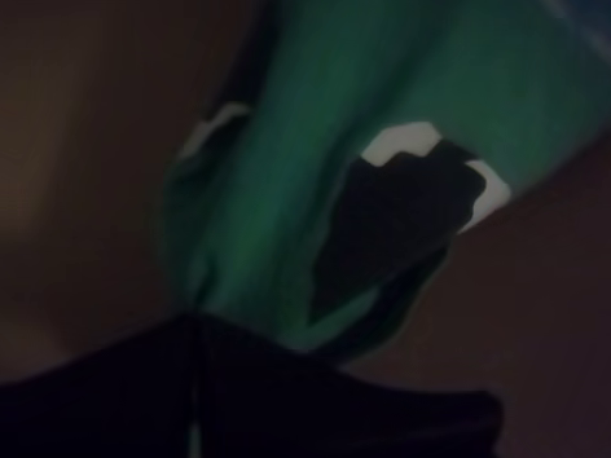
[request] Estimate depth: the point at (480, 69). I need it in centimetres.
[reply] roughly 14.1 centimetres
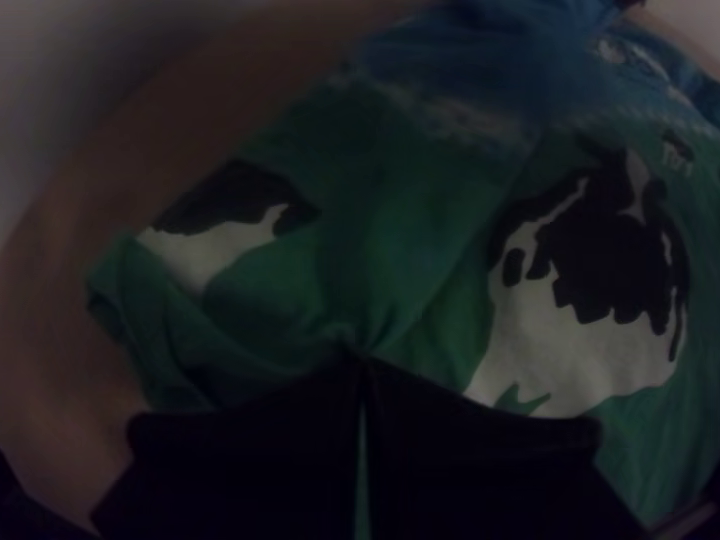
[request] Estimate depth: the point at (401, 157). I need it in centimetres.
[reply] roughly 17.5 centimetres
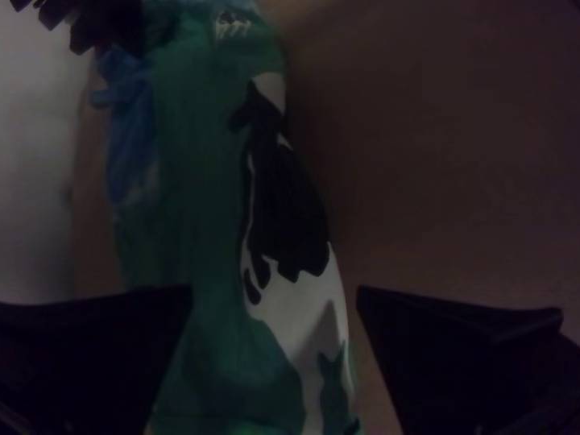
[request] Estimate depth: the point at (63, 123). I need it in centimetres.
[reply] roughly 53.1 centimetres
